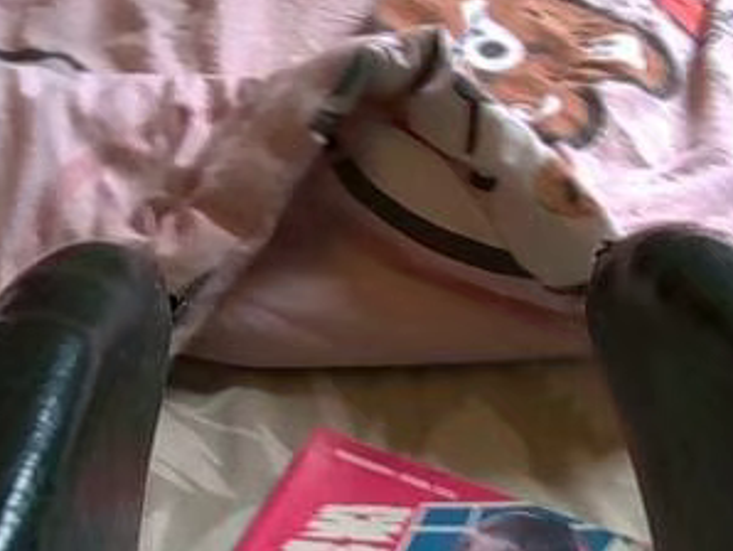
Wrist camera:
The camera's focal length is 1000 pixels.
Q: which one closer to camera, the point at [249, 301] or the point at [25, 389]?
A: That's the point at [25, 389].
Q: which one closer to camera, the point at [333, 202] or the point at [355, 507]?
A: That's the point at [355, 507].
Q: which one closer to camera, the point at [441, 330] or the point at [102, 365]?
A: That's the point at [102, 365].
